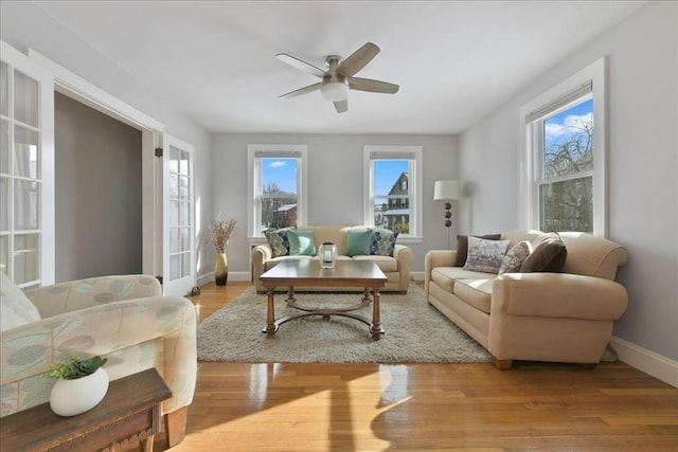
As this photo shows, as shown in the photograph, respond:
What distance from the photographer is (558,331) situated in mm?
1901

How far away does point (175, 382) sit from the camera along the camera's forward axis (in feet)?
4.14

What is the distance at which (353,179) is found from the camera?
16.1 feet

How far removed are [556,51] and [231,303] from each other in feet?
13.0

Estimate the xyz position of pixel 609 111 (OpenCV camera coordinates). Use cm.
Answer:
(201, -85, 221)

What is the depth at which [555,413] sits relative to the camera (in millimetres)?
1525

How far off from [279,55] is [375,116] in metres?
2.21

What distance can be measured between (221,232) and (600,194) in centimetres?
433

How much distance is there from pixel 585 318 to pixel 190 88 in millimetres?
4015

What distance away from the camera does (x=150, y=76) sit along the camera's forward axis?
297cm

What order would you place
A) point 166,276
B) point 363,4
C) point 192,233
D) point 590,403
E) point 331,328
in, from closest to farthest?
point 590,403 < point 363,4 < point 331,328 < point 166,276 < point 192,233

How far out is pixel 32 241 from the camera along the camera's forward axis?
6.30 ft

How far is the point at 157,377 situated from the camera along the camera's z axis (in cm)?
110

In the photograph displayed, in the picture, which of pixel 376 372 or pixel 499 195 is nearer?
pixel 376 372

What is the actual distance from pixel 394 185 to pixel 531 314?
3364 millimetres

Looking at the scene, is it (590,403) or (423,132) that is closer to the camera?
(590,403)

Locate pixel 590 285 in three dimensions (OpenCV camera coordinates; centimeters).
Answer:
(157, 37, 185)

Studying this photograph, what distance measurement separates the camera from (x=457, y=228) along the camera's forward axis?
16.4 ft

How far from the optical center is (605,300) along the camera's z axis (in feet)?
6.04

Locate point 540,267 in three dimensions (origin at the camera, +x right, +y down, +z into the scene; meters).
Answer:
(1.45, 0.30, 2.14)

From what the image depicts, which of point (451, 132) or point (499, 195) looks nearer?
point (499, 195)

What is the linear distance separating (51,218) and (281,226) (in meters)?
3.09

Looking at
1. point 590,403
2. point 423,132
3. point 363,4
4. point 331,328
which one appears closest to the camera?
point 590,403
